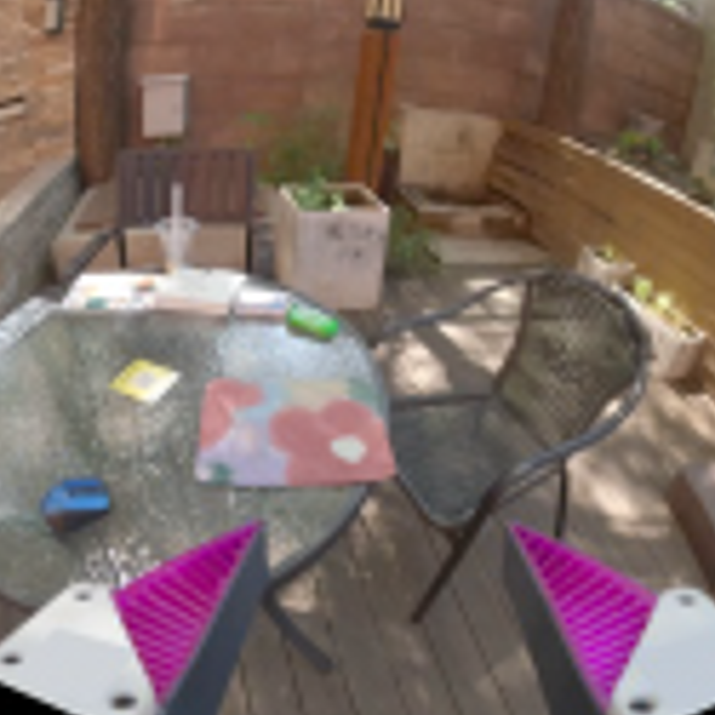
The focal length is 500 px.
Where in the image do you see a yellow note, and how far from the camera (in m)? column 145, row 380, 0.73 m
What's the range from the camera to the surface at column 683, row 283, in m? Approximately 2.23 m.
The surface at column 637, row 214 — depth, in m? Approximately 2.47 m.
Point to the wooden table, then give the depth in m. No wooden table in this image.
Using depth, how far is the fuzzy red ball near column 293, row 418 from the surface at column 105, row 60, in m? Fuzzy red ball not found.
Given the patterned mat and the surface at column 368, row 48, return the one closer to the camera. The patterned mat.
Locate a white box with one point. column 328, row 248
